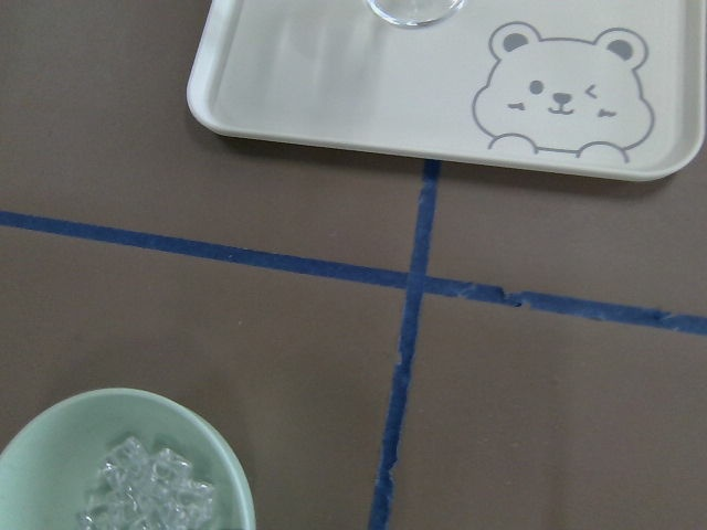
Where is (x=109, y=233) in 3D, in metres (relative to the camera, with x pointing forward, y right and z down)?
(0.329, -0.158, -0.019)

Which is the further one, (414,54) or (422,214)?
(414,54)

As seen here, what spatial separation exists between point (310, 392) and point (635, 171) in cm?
21.8

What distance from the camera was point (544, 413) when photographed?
26.6 centimetres

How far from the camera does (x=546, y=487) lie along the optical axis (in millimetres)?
257

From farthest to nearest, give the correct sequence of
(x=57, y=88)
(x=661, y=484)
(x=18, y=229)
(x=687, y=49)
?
1. (x=57, y=88)
2. (x=18, y=229)
3. (x=687, y=49)
4. (x=661, y=484)

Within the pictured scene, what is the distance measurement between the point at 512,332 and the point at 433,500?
97 millimetres

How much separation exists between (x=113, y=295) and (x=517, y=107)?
0.899 feet

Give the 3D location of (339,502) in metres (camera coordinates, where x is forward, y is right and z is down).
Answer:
(0.268, -0.008, 0.126)

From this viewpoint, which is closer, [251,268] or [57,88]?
[251,268]

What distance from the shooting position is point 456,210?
0.30m

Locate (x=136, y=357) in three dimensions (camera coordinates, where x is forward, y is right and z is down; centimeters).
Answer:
(30.5, -13.0, 5.6)

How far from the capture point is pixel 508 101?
31.2 cm

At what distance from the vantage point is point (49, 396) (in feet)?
1.00

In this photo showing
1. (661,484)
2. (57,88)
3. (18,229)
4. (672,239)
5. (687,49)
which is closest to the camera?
(661,484)

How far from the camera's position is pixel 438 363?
0.28 metres

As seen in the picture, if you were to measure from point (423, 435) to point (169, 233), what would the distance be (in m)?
0.20

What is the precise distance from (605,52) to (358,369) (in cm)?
24.3

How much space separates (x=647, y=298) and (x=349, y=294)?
0.530 ft

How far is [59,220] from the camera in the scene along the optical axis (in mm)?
337

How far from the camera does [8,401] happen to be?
30.9 cm

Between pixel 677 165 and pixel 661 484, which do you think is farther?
pixel 677 165

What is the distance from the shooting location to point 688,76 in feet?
0.97
